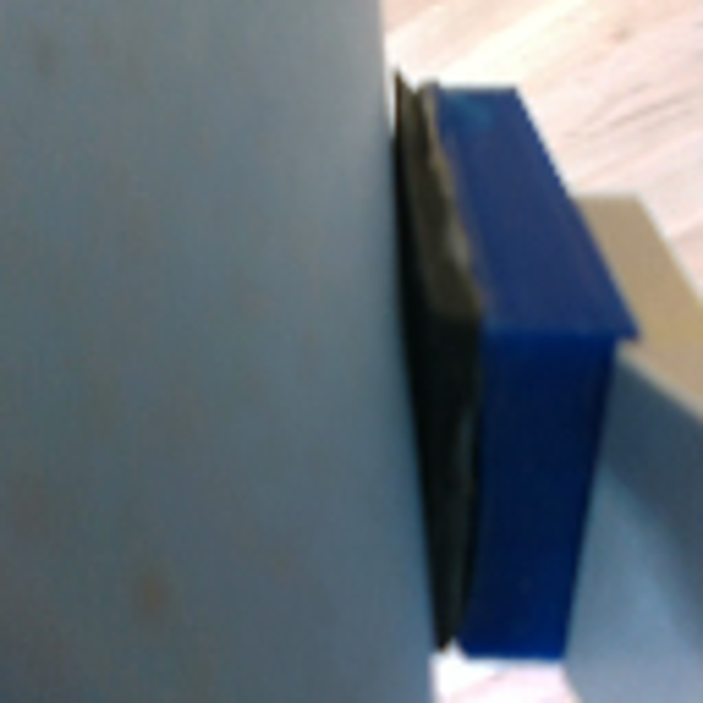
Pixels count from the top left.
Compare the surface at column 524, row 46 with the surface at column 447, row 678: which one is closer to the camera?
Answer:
surface at column 524, row 46
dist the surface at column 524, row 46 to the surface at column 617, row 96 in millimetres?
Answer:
41
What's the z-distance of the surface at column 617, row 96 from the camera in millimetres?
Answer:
260
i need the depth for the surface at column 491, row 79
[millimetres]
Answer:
255
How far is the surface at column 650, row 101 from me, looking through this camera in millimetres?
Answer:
261
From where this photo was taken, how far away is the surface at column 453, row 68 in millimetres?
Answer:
252
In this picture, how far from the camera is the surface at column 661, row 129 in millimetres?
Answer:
266
